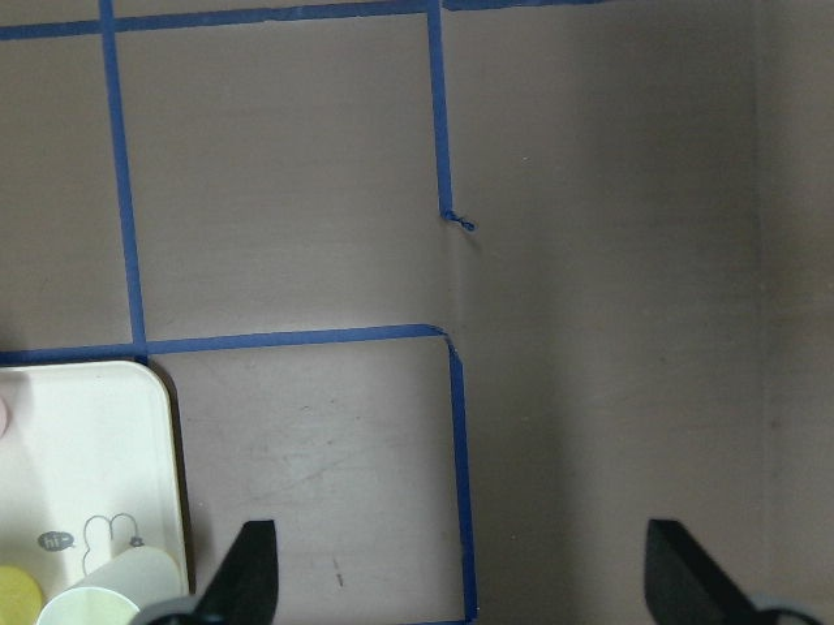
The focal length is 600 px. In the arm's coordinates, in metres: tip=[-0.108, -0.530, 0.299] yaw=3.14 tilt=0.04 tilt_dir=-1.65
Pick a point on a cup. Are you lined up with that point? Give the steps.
Cup: pixel (140, 578)
Spot straight below the gripper: (436, 362)
Gap right in the picture ~ -0.212 m
Gap up in the picture ~ -0.145 m
Picture right, in the arm's axes = (cos(yaw), sin(yaw)) = (cos(3.14), sin(3.14)) = (-1.000, 0.002)
Picture up, in the arm's axes = (-sin(yaw), cos(yaw)) = (-0.002, -1.000)
Move = gap right * picture right + gap up * picture up = -0.212 * (-1.000, 0.002) + (-0.145) * (-0.002, -1.000) = (0.212, 0.145) m
Target = tip + move = (-0.108, -0.530) + (0.212, 0.145) = (0.104, -0.385) m
Length of the move = sqrt(0.212**2 + 0.145**2) = 0.257 m
Lined up (within 0.02 m)? 0.257 >= 0.02, so no
